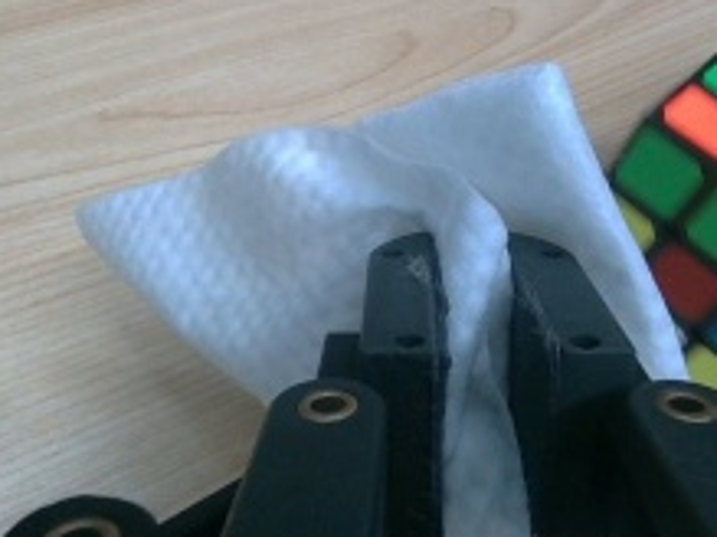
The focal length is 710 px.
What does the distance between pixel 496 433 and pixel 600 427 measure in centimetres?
1.6

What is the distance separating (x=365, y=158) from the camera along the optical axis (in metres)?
0.10

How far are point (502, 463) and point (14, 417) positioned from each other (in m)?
0.10

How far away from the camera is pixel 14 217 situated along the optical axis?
0.17 meters

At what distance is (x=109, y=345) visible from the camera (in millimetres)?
151

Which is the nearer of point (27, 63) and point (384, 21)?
point (27, 63)

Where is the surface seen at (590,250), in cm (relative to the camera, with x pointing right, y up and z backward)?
(2.7, 0.2, -8.0)

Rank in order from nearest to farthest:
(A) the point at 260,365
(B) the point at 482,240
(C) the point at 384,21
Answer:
1. (B) the point at 482,240
2. (A) the point at 260,365
3. (C) the point at 384,21

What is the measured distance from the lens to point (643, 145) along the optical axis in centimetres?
14.4

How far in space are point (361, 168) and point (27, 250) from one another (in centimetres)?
9.7

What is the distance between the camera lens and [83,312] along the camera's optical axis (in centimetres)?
15.4

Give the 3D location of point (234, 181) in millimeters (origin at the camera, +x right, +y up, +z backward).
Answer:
(-18, 13, -105)

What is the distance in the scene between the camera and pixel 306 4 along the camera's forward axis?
0.736 feet

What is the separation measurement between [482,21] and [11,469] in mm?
190

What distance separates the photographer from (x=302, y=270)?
10.2cm

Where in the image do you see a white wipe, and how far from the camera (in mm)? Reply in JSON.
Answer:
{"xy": [312, 230], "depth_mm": 100}

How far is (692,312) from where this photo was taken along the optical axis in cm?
15.0

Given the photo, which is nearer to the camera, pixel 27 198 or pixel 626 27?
pixel 27 198
